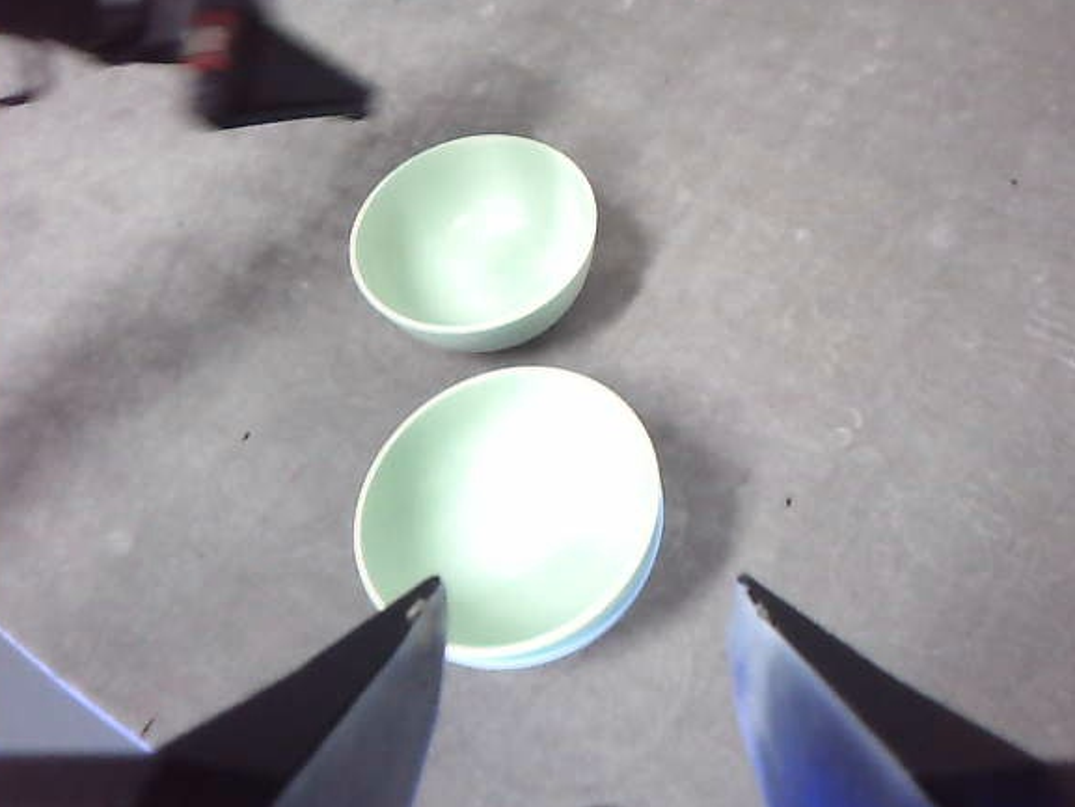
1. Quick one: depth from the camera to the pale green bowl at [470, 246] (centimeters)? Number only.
50.1
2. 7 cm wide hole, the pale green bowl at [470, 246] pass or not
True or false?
False
